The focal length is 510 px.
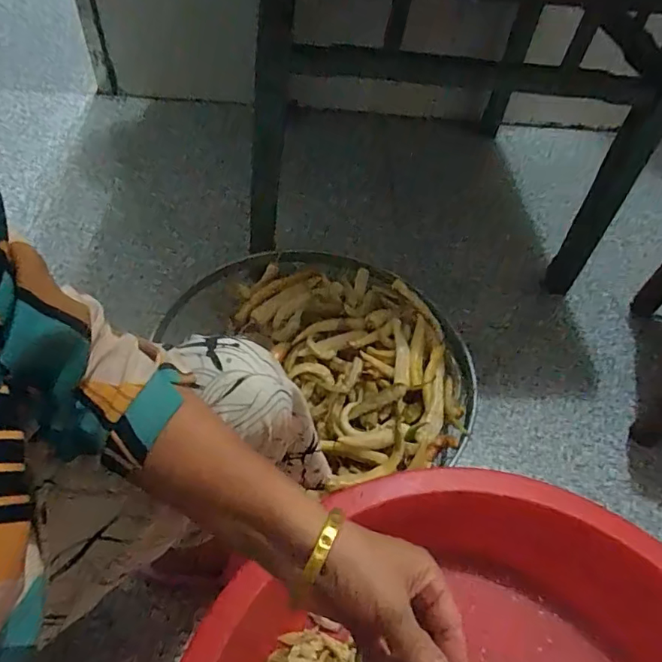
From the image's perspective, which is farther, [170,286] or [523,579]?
[170,286]

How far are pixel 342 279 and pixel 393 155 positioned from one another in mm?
644

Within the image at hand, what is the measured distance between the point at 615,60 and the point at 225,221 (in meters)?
0.792

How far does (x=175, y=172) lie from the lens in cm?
123.3

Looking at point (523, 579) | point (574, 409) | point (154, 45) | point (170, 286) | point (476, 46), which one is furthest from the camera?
point (154, 45)

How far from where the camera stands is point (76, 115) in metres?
1.406

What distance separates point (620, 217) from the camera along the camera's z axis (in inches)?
53.99

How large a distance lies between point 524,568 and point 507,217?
842mm

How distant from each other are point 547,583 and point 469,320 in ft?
1.659

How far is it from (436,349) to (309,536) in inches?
24.60

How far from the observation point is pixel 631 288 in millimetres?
1148

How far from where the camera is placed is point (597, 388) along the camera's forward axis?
37.84 inches

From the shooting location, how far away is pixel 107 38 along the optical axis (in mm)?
1324

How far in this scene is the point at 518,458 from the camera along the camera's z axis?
852 millimetres

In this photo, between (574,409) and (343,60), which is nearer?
(343,60)

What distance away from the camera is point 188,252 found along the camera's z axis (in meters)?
1.097

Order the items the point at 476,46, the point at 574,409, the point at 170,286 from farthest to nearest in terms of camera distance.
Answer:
the point at 170,286 > the point at 574,409 > the point at 476,46

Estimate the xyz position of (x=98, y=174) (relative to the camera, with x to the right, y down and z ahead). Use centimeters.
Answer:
(-55.2, -36.9, 121.4)

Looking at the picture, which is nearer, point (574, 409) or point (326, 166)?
point (574, 409)

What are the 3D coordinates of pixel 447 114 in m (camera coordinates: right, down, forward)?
(0.319, -0.594, 1.441)

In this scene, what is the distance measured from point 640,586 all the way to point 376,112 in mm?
1327

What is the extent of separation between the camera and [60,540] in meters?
0.403

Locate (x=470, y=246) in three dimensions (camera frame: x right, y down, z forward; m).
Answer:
(0.319, -0.194, 1.200)
